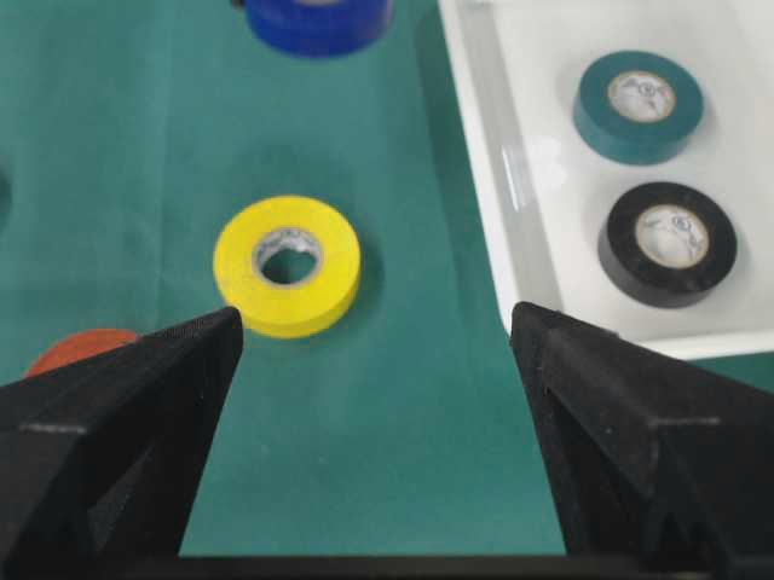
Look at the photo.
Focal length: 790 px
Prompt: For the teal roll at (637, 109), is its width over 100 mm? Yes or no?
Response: no

